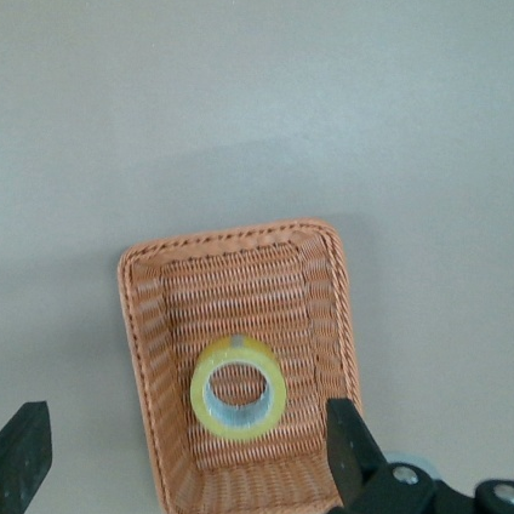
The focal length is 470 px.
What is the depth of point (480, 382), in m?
0.57
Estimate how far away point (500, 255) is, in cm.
54.5
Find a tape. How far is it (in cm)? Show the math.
Pixel: (241, 427)
Edges: (220, 339), (252, 437)
Size in the image = √((252 - 220)² + (437 - 339)²) = 103 px
True size ≈ 12.0 cm
Distance = focal length · true size / size in the image = 470 · 12.0 / 103 = 54.8 cm
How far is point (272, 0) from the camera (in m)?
0.52
